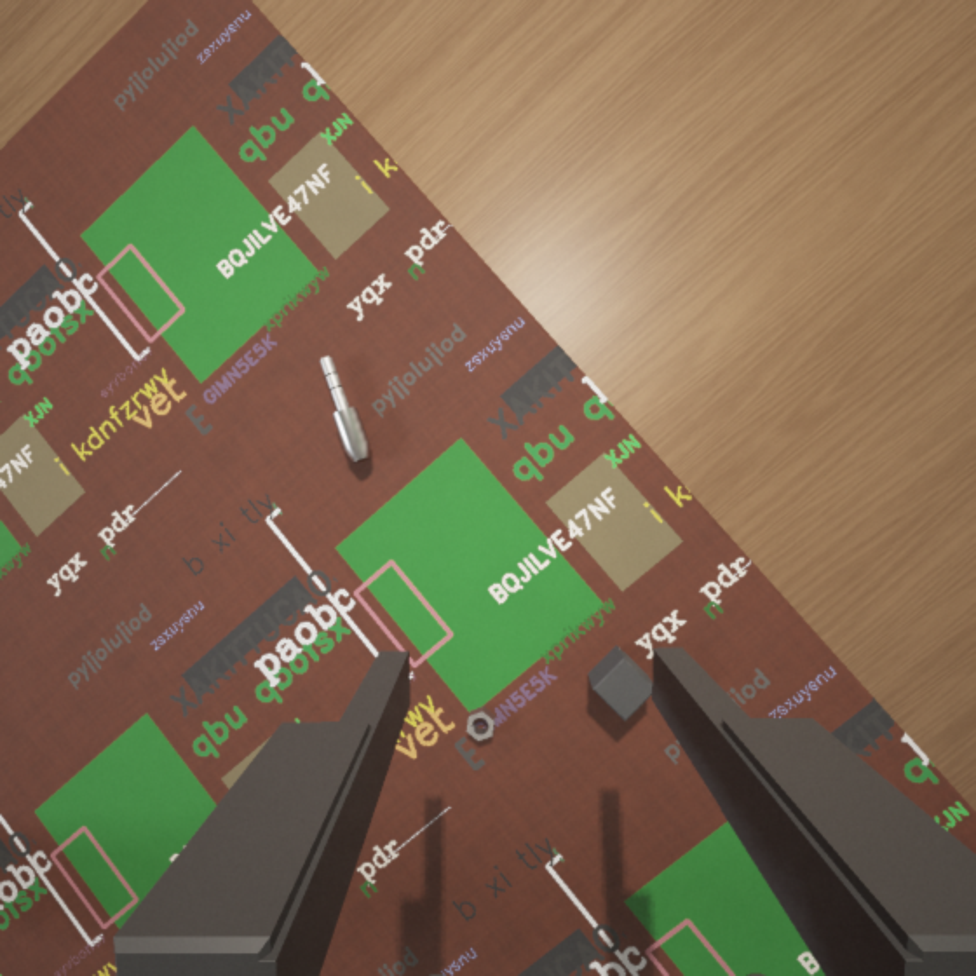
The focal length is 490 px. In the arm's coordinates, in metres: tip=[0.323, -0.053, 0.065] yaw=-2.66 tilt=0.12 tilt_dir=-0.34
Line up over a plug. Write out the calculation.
Plug: at (345, 417)
Spot straight below the gripper: (532, 602)
Offset right in the image ≈ -0.091 m
Offset up in the image ≈ 0.095 m
Image right, in the arm's axes = (cos(yaw), sin(yaw)) = (cos(-2.66), sin(-2.66)) = (-0.886, -0.463)
Image up, in the arm's axes = (-sin(yaw), cos(yaw)) = (0.463, -0.886)
Move = offset right · image right + offset up · image up = -0.091 · (-0.886, -0.463) + 0.095 · (0.463, -0.886) = (0.125, -0.042) m
Goal = tip + move = (0.323, -0.053) + (0.125, -0.042) = (0.448, -0.095) m
Length of the move = √(0.125² + (-0.042)²) = 0.132 m
Lined up before the move (within 0.02 m)? 0.132 ≥ 0.02, so no
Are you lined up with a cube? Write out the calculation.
Cube: at (621, 682)
Spot straight below the gripper: (532, 602)
Offset right in the image ≈ 0.040 m
Offset up in the image ≈ -0.032 m
Image right, in the arm's axes = (cos(yaw), sin(yaw)) = (cos(-2.66), sin(-2.66)) = (-0.886, -0.463)
Image up, in the arm's axes = (-sin(yaw), cos(yaw)) = (0.463, -0.886)
Move = offset right · image right + offset up · image up = 0.040 · (-0.886, -0.463) + (-0.032) · (0.463, -0.886) = (-0.050, 0.010) m
Goal = tip + move = (0.323, -0.053) + (-0.050, 0.010) = (0.273, -0.043) m
Length of the move = √((-0.050)² + 0.010²) = 0.051 m
Lined up (within 0.02 m)? 0.051 ≥ 0.02, so no
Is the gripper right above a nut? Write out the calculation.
Nut: at (478, 731)
Spot straight below the gripper: (532, 602)
Offset right in the image ≈ -0.029 m
Offset up in the image ≈ -0.064 m
Image right, in the arm's axes = (cos(yaw), sin(yaw)) = (cos(-2.66), sin(-2.66)) = (-0.886, -0.463)
Image up, in the arm's axes = (-sin(yaw), cos(yaw)) = (0.463, -0.886)
Move = offset right · image right + offset up · image up = -0.029 · (-0.886, -0.463) + (-0.064) · (0.463, -0.886) = (-0.004, 0.070) m
Goal = tip + move = (0.323, -0.053) + (-0.004, 0.070) = (0.319, 0.017) m
Length of the move = √((-0.004)² + 0.070²) = 0.070 m
Lined up (within 0.02 m)? 0.070 ≥ 0.02, so no
